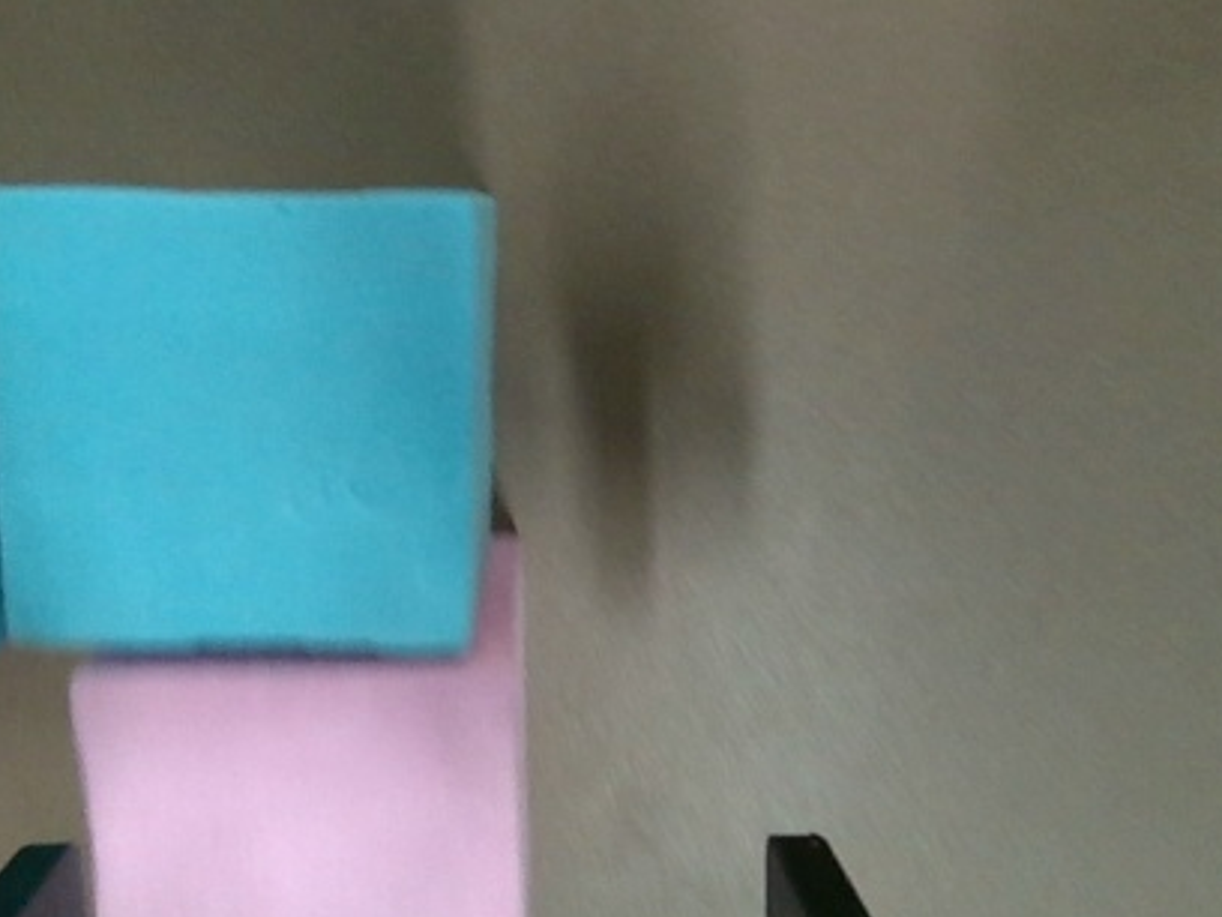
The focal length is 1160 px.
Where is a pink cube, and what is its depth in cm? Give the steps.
Location: (306, 861)
Edges: (83, 816), (527, 810)
Size in pixels = √((527 − 83)² + (816 − 810)²) = 444 px
Actual size ≈ 6.1 cm
Distance from the camera = focal length × actual size ÷ size in pixels = 1160 × 6.1 ÷ 444 = 15.9 cm
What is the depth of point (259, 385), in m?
0.145
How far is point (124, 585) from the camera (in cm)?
15.0
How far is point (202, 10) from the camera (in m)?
0.195
